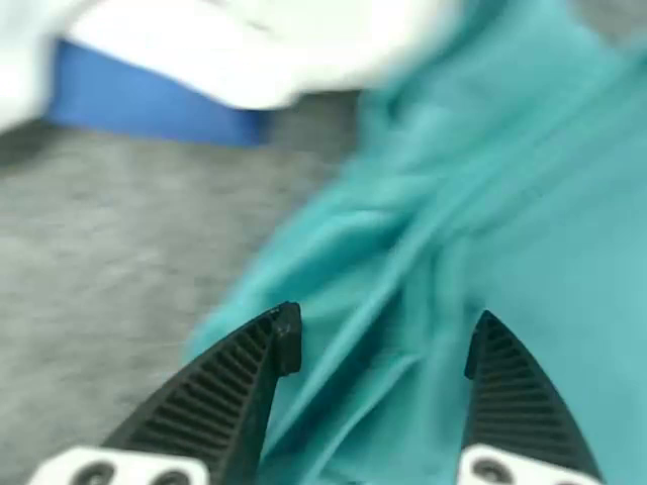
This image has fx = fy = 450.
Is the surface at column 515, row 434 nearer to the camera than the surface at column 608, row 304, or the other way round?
It's the surface at column 515, row 434.

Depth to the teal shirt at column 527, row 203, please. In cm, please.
Looks like 12.3 cm.

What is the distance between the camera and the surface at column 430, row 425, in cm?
The depth is 13.4 cm.

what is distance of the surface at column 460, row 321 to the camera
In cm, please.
Close to 12.8 cm.

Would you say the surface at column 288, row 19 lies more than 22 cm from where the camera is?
No

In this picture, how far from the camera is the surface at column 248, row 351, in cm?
Approximately 10.8 cm.

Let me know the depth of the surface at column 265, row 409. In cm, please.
The depth is 10.5 cm.

